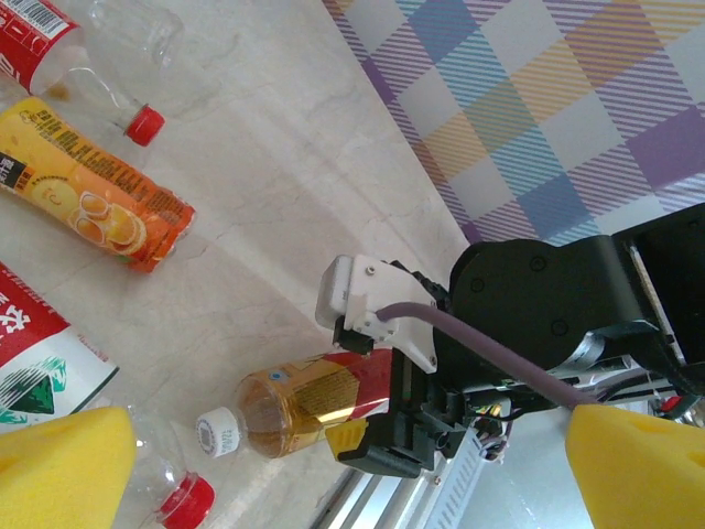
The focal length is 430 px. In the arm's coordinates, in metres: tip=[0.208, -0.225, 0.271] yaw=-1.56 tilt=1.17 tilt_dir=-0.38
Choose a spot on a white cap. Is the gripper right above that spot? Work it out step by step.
White cap: at (216, 427)
Going straight down, the gripper lands at: (67, 499)
Offset right in the image ≈ 0.066 m
Offset up in the image ≈ 0.042 m
Image right, in the arm's axes = (cos(yaw), sin(yaw)) = (cos(-1.56), sin(-1.56)) = (0.011, -1.000)
Image up, in the arm's axes = (-sin(yaw), cos(yaw)) = (1.000, 0.011)
Move = offset right × image right + offset up × image up = 0.066 × (0.011, -1.000) + 0.042 × (1.000, 0.011) = (0.043, -0.066) m
New position = tip + move = (0.208, -0.225) + (0.043, -0.066) = (0.251, -0.291) m
Length of the move = √(0.043² + (-0.066)²) = 0.079 m
Lined up (within 0.02 m)? 0.079 ≥ 0.02, so no
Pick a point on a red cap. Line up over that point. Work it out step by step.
Red cap: at (148, 121)
Going straight down, the gripper lands at: (67, 499)
Offset right in the image ≈ -0.032 m, ignoring height (the point only appears right of the landing spot because of the viewpoint)
Offset up in the image ≈ 0.258 m
Image right, in the arm's axes = (cos(yaw), sin(yaw)) = (cos(-1.56), sin(-1.56)) = (0.011, -1.000)
Image up, in the arm's axes = (-sin(yaw), cos(yaw)) = (1.000, 0.011)
Move = offset right × image right + offset up × image up = -0.032 × (0.011, -1.000) + 0.258 × (1.000, 0.011) = (0.258, 0.035) m
New position = tip + move = (0.208, -0.225) + (0.258, 0.035) = (0.466, -0.190) m
Length of the move = √(0.258² + 0.035²) = 0.260 m
Already lined up (within 0.02 m)? 0.260 ≥ 0.02, so no
